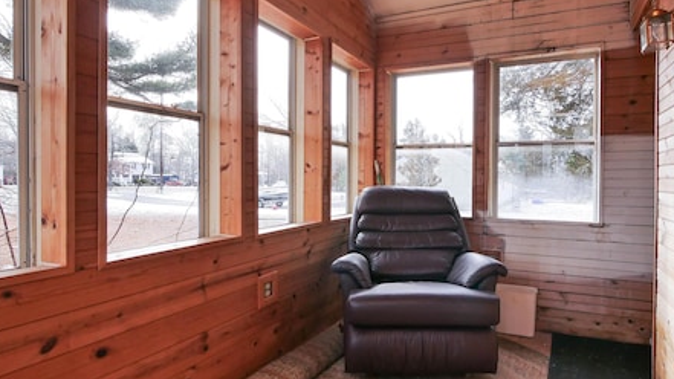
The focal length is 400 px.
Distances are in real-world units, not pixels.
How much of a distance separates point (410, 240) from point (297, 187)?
885mm

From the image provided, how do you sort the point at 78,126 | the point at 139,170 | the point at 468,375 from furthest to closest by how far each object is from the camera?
the point at 468,375 > the point at 139,170 > the point at 78,126

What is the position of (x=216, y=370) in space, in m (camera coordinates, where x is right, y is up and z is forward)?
(-0.56, -0.86, 1.98)

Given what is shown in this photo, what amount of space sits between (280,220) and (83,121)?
1.42m

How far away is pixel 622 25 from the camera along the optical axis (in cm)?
271

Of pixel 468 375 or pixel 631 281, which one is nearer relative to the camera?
pixel 468 375

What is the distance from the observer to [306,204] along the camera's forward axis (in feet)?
9.64

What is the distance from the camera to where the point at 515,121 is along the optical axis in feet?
10.4

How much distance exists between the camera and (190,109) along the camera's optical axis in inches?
81.3

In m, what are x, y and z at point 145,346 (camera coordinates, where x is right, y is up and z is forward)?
(-0.73, -0.61, 1.67)

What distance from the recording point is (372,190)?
2.96 m

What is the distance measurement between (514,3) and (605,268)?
2158 millimetres

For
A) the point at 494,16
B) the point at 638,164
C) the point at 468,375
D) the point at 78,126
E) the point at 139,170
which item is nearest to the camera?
the point at 78,126

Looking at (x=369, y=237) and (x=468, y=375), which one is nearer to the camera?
(x=468, y=375)

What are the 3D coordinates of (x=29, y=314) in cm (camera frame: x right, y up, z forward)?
(-91, -38, 133)

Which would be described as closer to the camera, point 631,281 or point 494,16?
point 631,281

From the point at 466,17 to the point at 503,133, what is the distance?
40.3 inches

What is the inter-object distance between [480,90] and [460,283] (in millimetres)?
1674

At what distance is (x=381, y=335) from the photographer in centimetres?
216

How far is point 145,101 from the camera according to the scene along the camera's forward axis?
184 centimetres

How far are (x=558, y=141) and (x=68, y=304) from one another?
123 inches

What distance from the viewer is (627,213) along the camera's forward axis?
2.69 metres

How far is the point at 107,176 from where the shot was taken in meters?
1.66
